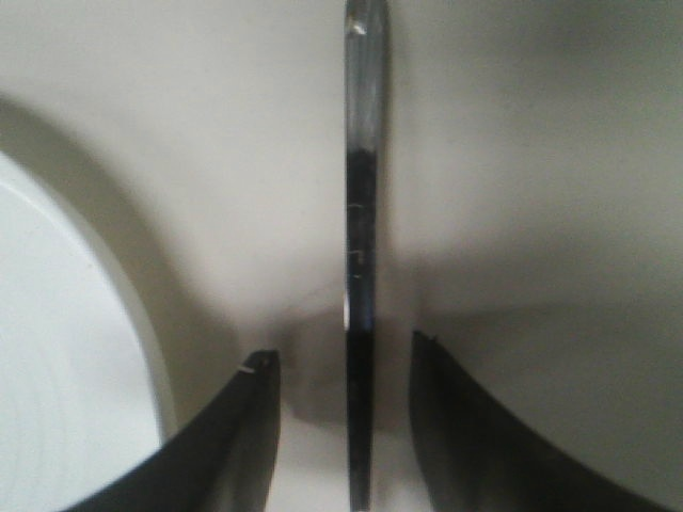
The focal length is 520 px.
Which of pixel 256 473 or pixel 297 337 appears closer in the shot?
pixel 256 473

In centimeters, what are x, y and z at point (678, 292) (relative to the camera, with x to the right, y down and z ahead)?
(7.5, 1.1, 11.7)

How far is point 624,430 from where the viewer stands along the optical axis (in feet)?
0.400

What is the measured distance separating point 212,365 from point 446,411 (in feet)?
0.232

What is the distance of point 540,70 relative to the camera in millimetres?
118

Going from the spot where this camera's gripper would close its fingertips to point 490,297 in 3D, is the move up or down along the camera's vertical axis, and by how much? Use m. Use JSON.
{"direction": "up", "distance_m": 0.019}

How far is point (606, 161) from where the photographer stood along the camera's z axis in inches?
4.62

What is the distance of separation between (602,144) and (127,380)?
12.5cm

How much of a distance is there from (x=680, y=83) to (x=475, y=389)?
0.264 ft

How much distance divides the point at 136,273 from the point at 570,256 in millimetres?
108

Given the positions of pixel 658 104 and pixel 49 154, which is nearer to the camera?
pixel 658 104

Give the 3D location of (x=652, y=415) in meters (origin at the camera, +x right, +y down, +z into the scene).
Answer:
(0.072, 0.039, 0.121)

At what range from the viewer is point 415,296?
12.7 centimetres

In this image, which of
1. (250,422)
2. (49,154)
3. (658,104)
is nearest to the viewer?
(250,422)

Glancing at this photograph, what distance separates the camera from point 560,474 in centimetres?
6.7

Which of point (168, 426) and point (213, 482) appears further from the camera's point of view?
point (168, 426)

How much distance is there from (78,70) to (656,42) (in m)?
0.137

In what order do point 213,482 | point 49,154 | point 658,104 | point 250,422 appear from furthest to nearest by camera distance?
point 49,154 → point 658,104 → point 250,422 → point 213,482

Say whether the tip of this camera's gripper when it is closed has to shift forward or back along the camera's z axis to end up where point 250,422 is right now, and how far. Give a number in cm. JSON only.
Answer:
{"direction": "back", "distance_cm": 2.8}

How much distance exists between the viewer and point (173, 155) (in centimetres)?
13.4

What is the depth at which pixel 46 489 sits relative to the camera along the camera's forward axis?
0.146 metres

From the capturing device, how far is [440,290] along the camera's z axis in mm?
126

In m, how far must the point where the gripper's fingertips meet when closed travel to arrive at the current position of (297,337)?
0.023

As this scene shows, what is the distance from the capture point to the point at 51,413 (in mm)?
143

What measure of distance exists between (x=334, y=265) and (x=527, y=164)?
51mm

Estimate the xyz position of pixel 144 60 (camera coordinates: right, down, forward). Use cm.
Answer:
(-4.9, -4.6, 13.4)

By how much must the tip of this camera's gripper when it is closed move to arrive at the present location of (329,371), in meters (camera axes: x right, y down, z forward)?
(-0.005, 0.000, 0.016)
